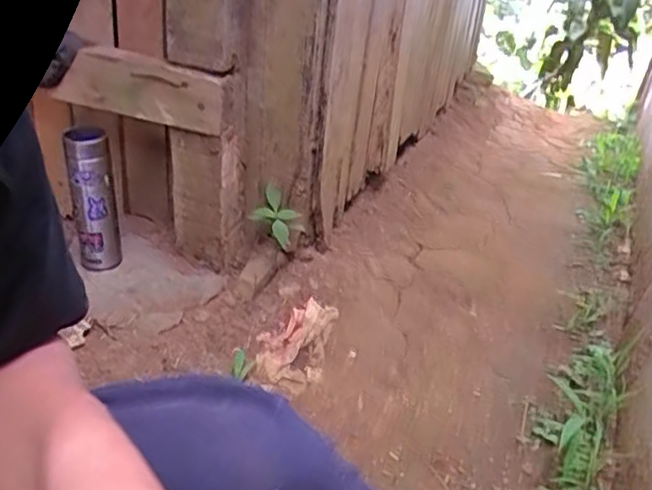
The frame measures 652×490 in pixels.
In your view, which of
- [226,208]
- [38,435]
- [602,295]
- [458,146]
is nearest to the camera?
[38,435]

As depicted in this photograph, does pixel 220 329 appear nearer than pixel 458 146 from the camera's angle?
Yes

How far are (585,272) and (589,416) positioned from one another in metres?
0.56

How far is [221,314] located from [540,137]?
6.557ft

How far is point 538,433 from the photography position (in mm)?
998

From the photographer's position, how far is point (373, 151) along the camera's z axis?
1.39 m

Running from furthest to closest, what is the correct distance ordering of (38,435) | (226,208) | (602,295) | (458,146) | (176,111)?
1. (458,146)
2. (602,295)
3. (226,208)
4. (176,111)
5. (38,435)

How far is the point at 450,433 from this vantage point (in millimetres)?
991

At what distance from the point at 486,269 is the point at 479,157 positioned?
0.92m

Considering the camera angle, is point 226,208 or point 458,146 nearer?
point 226,208

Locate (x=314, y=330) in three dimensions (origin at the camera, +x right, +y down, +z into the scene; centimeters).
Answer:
(-2.0, 14.7, 107.6)

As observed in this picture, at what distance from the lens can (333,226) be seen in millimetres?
1275

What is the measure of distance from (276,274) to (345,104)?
1.097ft

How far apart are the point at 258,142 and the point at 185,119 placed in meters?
0.14

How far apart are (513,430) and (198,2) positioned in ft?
2.75

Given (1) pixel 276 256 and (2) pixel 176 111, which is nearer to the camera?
(2) pixel 176 111

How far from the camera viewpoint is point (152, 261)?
1.10m

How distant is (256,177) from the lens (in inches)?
42.72

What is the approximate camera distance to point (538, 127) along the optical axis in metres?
2.73

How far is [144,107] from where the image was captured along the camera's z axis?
3.279ft

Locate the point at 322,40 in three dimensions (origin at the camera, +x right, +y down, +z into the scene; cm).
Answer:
(-0.6, -31.7, 97.4)

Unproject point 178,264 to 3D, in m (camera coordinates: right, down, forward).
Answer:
(-0.263, 0.034, 1.122)

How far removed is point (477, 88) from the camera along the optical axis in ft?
8.66
